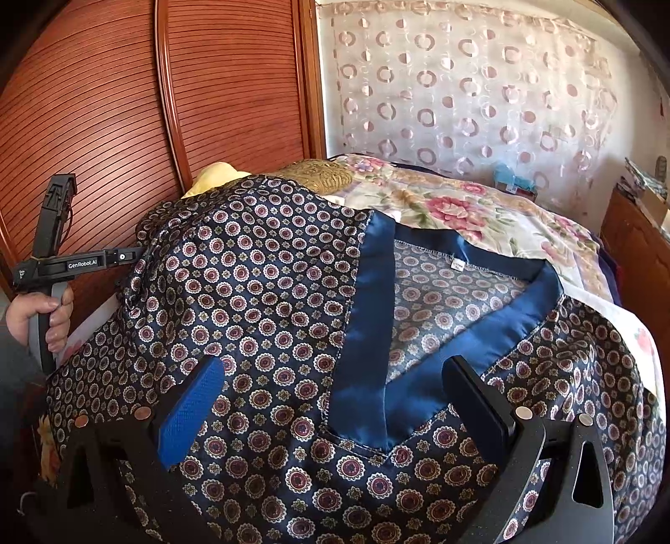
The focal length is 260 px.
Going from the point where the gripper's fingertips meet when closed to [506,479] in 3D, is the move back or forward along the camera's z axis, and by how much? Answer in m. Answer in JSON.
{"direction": "back", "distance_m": 0.090}

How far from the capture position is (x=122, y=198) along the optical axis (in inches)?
23.59

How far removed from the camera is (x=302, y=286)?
0.278 metres

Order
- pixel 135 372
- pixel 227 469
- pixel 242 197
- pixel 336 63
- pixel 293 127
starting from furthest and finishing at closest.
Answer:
pixel 336 63 → pixel 293 127 → pixel 242 197 → pixel 135 372 → pixel 227 469

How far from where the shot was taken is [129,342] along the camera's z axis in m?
0.217

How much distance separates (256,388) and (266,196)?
0.844 ft

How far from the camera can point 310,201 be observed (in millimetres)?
364

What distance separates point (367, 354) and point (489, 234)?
0.875 m

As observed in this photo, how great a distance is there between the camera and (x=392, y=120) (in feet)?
5.783

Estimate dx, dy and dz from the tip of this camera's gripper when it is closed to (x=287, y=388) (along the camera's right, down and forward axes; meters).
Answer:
(-0.036, 0.042, 0.061)

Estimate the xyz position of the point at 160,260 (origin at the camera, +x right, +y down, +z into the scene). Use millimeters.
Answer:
(-200, -29, 260)

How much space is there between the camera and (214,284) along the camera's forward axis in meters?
0.261

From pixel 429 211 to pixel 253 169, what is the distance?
759mm

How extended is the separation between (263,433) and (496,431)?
5.99 inches

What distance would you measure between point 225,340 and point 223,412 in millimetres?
70

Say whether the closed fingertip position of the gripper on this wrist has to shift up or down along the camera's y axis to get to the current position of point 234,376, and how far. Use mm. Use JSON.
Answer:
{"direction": "down", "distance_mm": 38}

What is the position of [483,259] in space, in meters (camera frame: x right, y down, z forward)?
(0.186, -0.033, 0.290)

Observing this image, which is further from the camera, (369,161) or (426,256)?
(369,161)

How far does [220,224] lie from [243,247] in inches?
1.76

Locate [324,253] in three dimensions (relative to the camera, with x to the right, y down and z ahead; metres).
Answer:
(-0.010, -0.039, 0.315)

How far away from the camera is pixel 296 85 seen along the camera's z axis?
103.2 centimetres

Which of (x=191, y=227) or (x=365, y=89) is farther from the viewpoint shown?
(x=365, y=89)

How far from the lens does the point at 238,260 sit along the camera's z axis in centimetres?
28.8

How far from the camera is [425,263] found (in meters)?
0.294

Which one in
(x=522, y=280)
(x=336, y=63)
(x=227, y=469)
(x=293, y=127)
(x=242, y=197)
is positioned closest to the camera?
(x=227, y=469)

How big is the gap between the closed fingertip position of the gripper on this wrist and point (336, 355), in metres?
0.085
